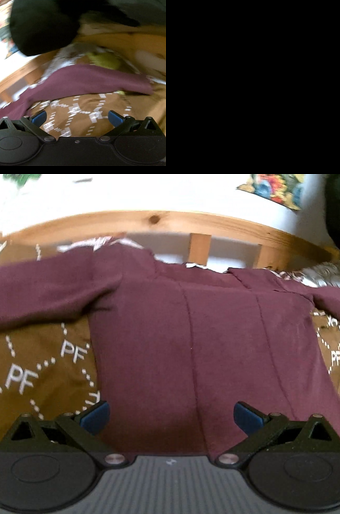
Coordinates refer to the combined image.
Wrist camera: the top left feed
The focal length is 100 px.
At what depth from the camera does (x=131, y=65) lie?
30.4cm

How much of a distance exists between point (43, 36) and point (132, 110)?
276 millimetres

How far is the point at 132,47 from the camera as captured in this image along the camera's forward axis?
0.287 metres

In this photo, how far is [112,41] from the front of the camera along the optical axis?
34.3 cm

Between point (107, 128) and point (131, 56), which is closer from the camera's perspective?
point (107, 128)

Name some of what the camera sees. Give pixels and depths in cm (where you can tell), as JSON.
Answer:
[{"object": "quilt", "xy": [89, 108]}, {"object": "large black garment", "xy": [44, 25], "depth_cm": 17.4}]

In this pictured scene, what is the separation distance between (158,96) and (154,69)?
0.113 meters

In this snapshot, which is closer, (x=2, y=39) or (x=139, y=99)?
(x=139, y=99)

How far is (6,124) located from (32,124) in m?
0.030

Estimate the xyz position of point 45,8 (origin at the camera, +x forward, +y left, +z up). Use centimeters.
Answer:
(14.7, 7.6, 16.3)

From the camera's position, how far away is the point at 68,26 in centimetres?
19.6

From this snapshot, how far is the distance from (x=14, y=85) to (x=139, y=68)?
0.551 m

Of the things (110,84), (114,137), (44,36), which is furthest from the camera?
(110,84)

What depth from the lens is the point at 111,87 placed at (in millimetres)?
263

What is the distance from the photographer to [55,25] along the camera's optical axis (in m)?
0.182

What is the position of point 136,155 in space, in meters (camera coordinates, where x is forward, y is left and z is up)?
(0.035, -0.030, -0.039)

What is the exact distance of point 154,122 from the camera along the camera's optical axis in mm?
67

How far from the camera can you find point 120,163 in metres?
0.032
